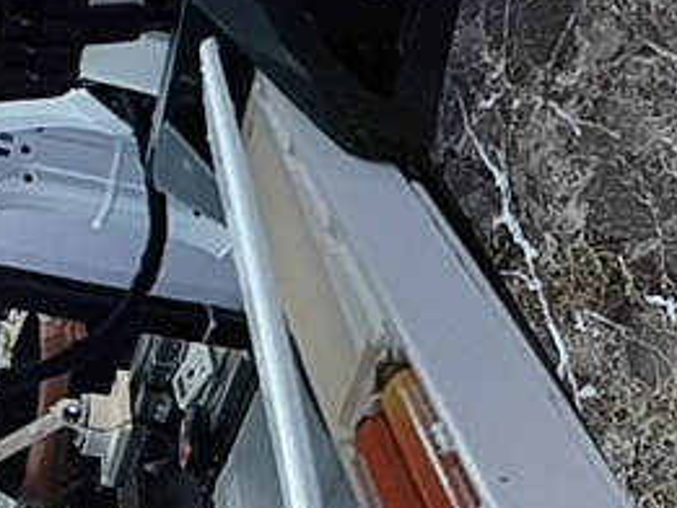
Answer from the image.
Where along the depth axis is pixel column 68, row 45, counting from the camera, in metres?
0.210 m.
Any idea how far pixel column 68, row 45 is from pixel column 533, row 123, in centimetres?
41.2 cm.
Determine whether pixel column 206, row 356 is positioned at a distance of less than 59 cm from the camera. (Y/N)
N.
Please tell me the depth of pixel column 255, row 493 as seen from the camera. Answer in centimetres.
90.5 cm.
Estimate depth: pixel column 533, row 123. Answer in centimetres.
57.1 cm.
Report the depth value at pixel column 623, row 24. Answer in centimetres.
49.8 cm.
